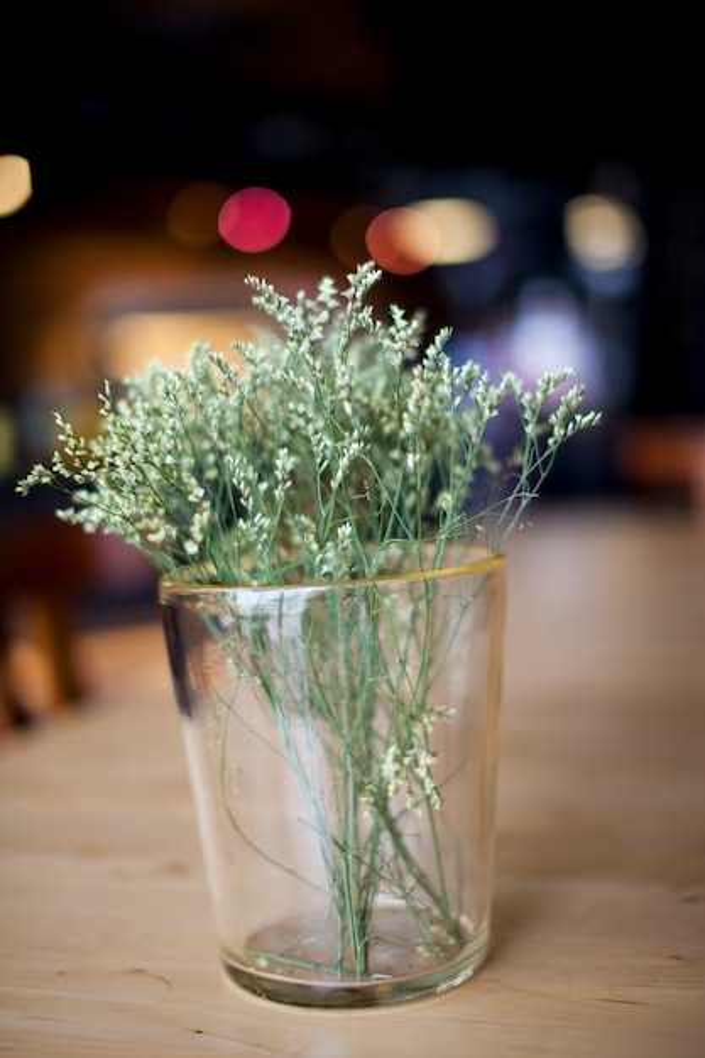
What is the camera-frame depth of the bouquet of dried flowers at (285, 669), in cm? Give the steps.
Edge pixels: (366, 262), (366, 990)
Real span across the line of sight ≈ 18.4 cm
Apparent span = 990 - 262 = 728 px
Focal length ≈ 1690 px
Depth = focal length × real span / apparent span = 1690 × 18.4 / 728 = 42.7 cm
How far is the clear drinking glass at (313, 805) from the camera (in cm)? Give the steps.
Edge pixels: (332, 585), (332, 1006)
Real span across the line of sight ≈ 10.7 cm
Apparent span = 1006 - 585 = 421 px
Depth = focal length × real span / apparent span = 1690 × 10.7 / 421 = 43.0 cm
